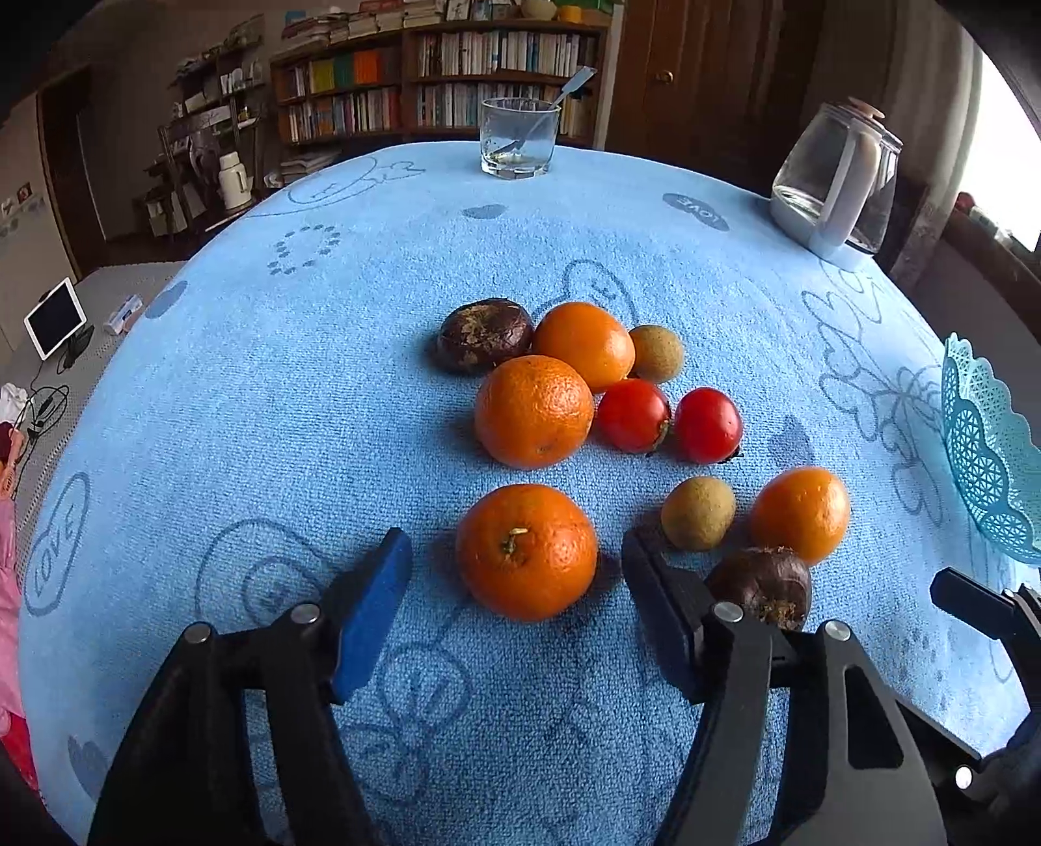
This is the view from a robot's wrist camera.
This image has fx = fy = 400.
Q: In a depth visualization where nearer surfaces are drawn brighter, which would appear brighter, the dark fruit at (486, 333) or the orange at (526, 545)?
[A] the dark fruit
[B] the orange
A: B
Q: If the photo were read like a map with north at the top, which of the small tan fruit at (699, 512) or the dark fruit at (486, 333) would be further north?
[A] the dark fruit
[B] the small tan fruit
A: A
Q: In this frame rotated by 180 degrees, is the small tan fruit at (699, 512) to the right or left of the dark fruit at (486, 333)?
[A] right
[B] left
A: B
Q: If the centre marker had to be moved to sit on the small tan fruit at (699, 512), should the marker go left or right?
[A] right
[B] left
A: A
